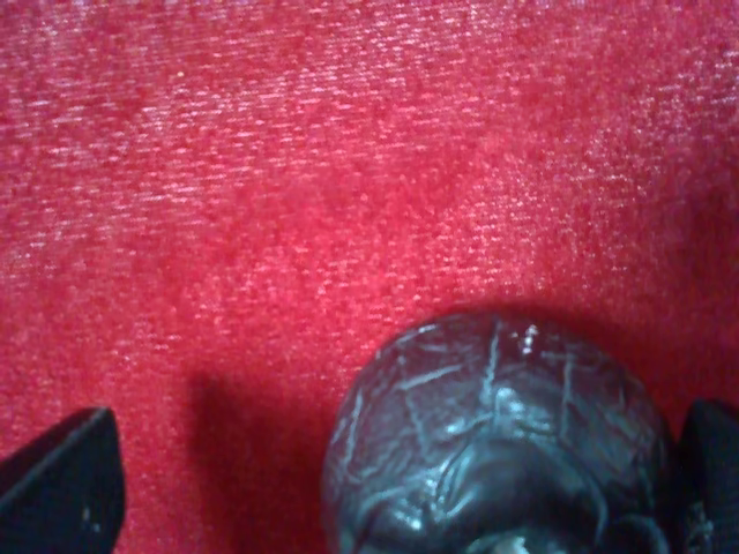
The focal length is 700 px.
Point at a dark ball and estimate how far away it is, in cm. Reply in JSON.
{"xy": [497, 451], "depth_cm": 10.0}
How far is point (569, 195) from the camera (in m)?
0.142
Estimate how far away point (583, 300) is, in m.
0.147
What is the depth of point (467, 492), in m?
0.098
